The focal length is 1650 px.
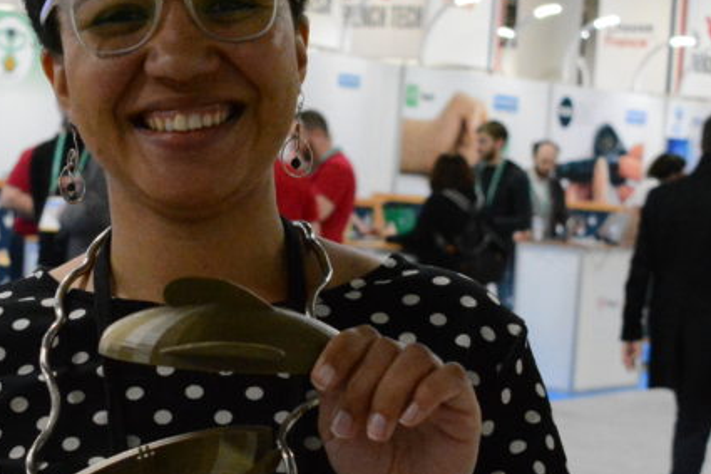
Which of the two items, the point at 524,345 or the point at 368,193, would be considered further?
the point at 368,193

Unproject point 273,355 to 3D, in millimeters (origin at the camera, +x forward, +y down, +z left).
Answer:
(1037, 75, 52)

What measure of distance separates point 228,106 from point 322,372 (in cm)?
28

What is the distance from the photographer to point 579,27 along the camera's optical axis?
15.3m

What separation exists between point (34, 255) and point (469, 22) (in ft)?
17.0

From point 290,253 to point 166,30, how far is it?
22 centimetres

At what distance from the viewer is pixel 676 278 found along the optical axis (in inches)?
246

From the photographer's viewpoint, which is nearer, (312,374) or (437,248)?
(312,374)

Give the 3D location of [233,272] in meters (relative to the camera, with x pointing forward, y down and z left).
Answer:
(1.28, 0.03, 0.10)

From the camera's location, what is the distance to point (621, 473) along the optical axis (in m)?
8.09

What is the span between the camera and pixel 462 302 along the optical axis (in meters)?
1.32

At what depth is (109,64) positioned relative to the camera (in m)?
1.21

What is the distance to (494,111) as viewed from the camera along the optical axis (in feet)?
42.7

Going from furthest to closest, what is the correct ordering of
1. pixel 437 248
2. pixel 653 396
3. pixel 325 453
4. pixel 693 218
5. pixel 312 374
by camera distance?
pixel 653 396 > pixel 437 248 > pixel 693 218 > pixel 325 453 > pixel 312 374

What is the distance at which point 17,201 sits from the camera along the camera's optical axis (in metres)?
7.38

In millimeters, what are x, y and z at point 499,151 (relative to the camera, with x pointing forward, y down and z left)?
(10310, -529, -888)

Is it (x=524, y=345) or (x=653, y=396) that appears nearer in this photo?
(x=524, y=345)

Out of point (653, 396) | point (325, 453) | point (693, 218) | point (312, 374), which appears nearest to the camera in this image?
point (312, 374)

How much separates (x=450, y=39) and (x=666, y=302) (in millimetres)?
7285

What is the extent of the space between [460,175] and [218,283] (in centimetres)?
801

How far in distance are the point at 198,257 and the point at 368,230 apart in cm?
998

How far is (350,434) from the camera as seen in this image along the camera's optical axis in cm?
106

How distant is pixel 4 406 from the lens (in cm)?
126
